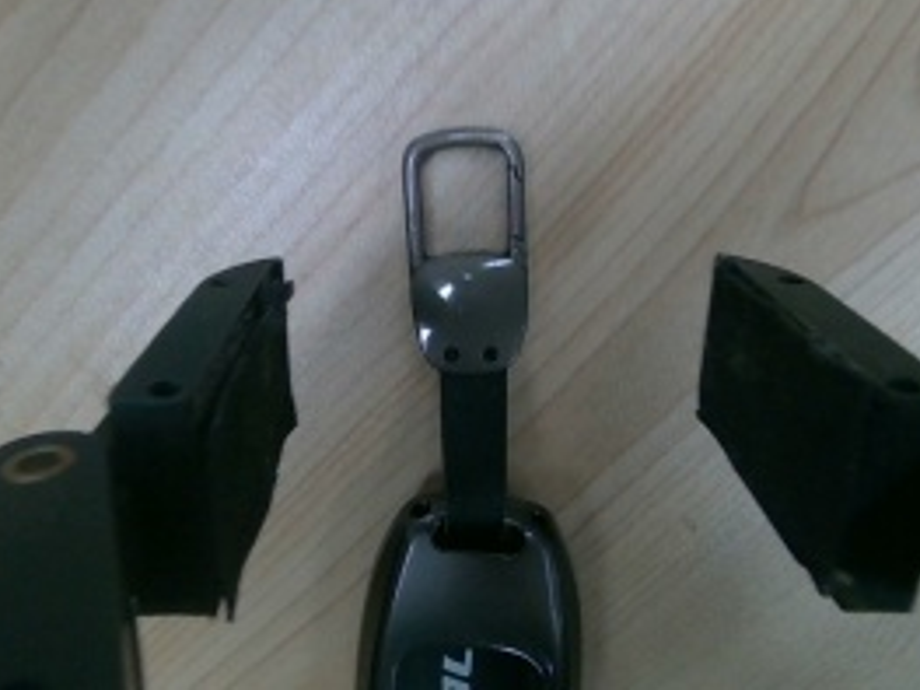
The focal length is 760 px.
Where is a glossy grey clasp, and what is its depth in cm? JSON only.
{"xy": [466, 285], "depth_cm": 13.2}
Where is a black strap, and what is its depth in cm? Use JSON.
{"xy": [473, 394], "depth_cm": 13.5}
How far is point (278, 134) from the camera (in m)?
0.139
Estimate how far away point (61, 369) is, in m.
0.151
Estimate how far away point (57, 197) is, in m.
0.145
